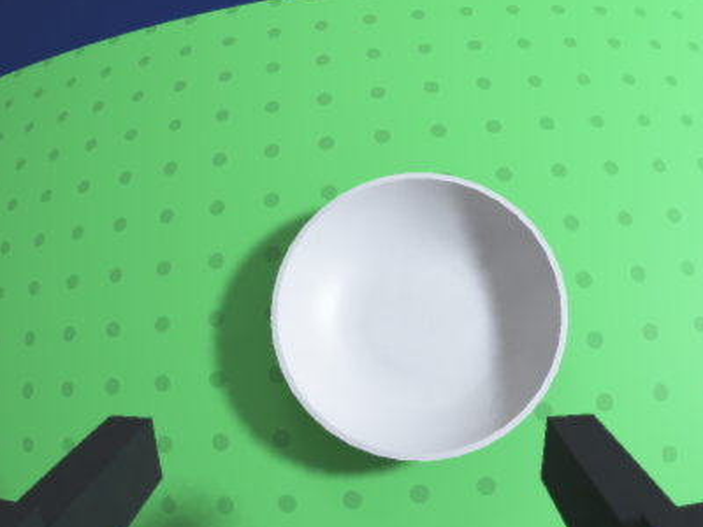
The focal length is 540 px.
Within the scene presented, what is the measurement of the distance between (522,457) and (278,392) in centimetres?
12.5

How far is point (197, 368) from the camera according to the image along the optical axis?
27.2 centimetres

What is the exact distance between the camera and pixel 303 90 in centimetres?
32.2

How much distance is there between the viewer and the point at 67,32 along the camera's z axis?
157.4 centimetres

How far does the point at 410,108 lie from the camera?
0.308 meters

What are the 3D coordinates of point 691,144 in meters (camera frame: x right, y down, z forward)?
(0.209, -0.078, 0.280)

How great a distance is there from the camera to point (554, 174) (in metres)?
0.283

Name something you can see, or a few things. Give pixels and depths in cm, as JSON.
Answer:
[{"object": "bowl", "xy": [419, 317], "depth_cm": 26.2}]

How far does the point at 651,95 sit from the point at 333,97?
0.666 feet

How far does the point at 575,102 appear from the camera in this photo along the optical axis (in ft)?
0.977

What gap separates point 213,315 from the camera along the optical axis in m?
0.280

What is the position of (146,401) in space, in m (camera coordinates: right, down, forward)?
(-0.112, 0.073, 0.269)

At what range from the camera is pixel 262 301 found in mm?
279

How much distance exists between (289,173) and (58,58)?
0.244 meters
